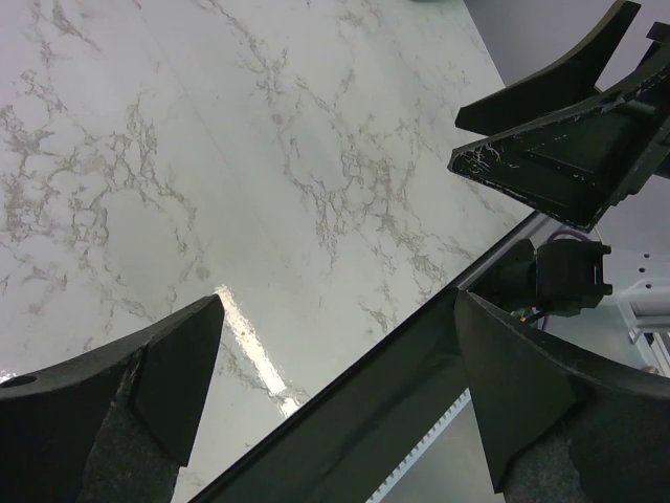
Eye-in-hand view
[request] What's the depth to the spot at pixel (598, 430) (mm)? Digits only.
[reply] 67
[request] distance from camera to the spot at pixel (153, 449) (mm)? Digits only.
[reply] 96
[request] Need the closer of the spot at pixel (629, 49) and the spot at pixel (320, 131) to the camera.
[reply] spot at pixel (320, 131)
[request] Compute the norm of the vector from the spot at pixel (462, 395) to the spot at pixel (320, 131). Report lengths in mm. Digits only.
[reply] 374
[request] Estimate the true distance between the spot at pixel (598, 430) and the spot at pixel (203, 34). Report lengths in mm. Digits only.
[reply] 493
[request] what is distance of the spot at pixel (203, 34) to the camera
Report lengths in mm. Digits only.
[reply] 437
[request] What's the as-the-crow-flies distance from the spot at pixel (38, 305) to the spot at pixel (629, 49) (mm)? Digits only.
[reply] 806
